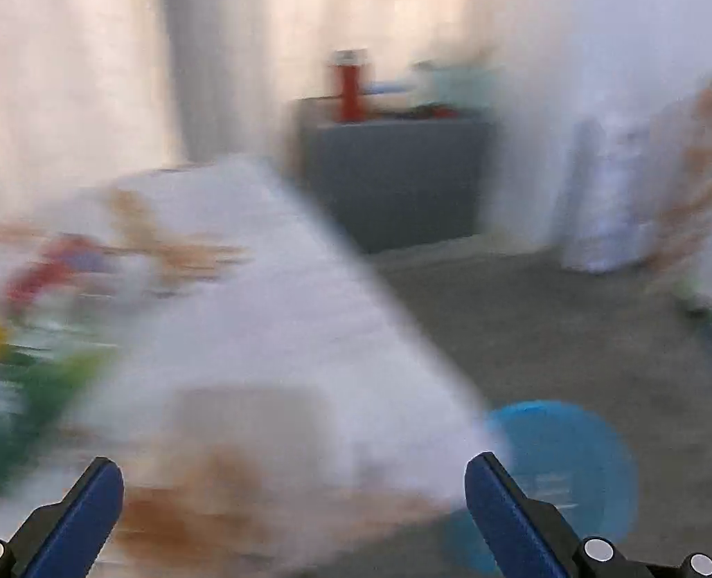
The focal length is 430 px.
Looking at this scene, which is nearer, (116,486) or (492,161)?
(116,486)

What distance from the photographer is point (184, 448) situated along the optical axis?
20.0 centimetres

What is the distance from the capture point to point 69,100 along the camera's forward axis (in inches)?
32.16

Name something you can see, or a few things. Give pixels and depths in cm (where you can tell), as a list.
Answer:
- red bottle [348, 83]: 98.8 cm
- green-labelled bottle [7, 417]
- dark cabinet [395, 181]: 114.4 cm
- blue round bin [560, 477]: 54.6 cm

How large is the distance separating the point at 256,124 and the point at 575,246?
1003 mm

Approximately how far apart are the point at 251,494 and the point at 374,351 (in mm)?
121

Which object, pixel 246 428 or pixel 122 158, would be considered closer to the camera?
pixel 246 428

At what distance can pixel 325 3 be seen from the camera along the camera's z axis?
104.6cm

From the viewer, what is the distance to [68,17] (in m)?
0.700

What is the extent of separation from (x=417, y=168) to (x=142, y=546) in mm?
1120

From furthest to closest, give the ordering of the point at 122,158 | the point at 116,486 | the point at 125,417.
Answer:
the point at 122,158, the point at 125,417, the point at 116,486

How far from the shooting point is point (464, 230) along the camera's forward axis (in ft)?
4.378

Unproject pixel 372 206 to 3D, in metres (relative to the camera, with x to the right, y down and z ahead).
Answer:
(0.048, -0.227, 1.164)

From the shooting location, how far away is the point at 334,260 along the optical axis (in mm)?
361

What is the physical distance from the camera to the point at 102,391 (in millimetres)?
227

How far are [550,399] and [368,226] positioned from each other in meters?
0.664

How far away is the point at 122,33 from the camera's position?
79.2cm

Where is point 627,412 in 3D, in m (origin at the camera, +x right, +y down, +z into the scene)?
(0.645, 0.258, 0.820)
